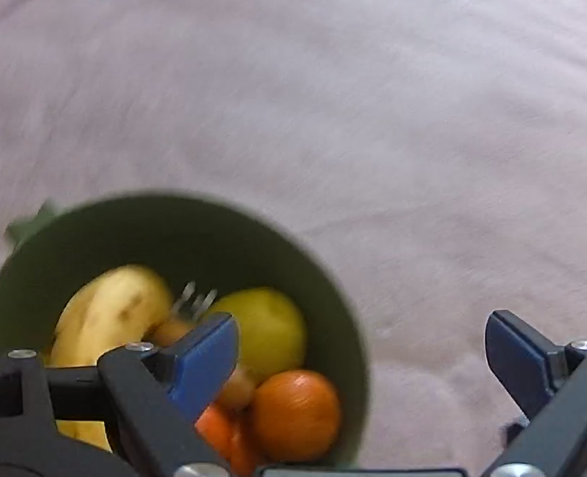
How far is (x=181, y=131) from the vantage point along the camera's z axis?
43.7 centimetres

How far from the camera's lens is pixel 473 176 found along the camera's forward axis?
49.5cm

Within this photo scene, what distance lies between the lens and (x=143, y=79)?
1.522 ft

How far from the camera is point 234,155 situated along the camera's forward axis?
435 mm

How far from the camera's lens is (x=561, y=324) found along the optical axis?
15.99 inches

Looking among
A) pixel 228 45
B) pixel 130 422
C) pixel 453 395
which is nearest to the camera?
pixel 130 422

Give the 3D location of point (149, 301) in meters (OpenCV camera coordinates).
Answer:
(-0.074, 0.033, 0.269)

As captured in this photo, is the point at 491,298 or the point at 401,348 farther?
the point at 491,298

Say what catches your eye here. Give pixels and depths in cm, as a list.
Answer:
- bowl [287,260]: 29.8 cm

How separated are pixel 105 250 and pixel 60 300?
40mm

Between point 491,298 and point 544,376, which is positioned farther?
point 491,298

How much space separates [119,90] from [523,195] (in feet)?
1.295

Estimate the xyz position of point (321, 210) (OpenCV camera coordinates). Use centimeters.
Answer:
(2.2, -2.2, 42.2)

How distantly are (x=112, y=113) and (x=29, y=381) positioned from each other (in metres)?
0.380

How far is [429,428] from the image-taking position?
0.330 m

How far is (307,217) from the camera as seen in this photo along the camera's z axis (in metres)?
0.414

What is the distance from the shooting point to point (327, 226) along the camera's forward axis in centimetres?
41.5
